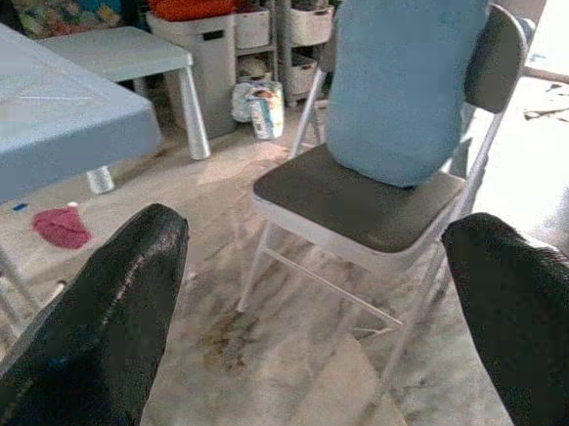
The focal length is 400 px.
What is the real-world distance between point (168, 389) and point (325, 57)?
0.854 meters

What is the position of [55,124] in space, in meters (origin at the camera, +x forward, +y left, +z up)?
(0.347, 0.202, 0.078)

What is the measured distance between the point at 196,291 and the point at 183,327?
5.01 inches

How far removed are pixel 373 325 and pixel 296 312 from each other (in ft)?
0.687

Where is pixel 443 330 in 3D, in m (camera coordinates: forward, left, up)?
(1.053, -0.418, -0.311)

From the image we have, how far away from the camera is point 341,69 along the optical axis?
866 millimetres

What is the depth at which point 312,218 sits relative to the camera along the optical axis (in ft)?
2.553

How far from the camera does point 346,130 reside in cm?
89.1

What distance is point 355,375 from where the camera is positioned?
94.9 centimetres

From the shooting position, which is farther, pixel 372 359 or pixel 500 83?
pixel 372 359

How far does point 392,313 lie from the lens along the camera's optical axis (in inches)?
43.19

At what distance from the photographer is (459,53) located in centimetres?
72.5

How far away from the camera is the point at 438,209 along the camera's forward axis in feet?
2.616

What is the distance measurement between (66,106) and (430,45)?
643 millimetres

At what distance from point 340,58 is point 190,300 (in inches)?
29.48

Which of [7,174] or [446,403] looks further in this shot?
[446,403]

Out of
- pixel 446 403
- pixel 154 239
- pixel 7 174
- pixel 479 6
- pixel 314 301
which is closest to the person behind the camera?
pixel 154 239

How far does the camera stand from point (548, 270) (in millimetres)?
72

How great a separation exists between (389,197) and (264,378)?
51.0 centimetres

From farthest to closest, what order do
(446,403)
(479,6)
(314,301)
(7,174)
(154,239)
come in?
(314,301)
(446,403)
(479,6)
(7,174)
(154,239)

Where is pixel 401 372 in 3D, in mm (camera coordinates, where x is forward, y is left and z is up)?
(955, -279, -383)

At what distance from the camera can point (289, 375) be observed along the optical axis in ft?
3.101

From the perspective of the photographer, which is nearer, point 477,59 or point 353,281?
point 477,59
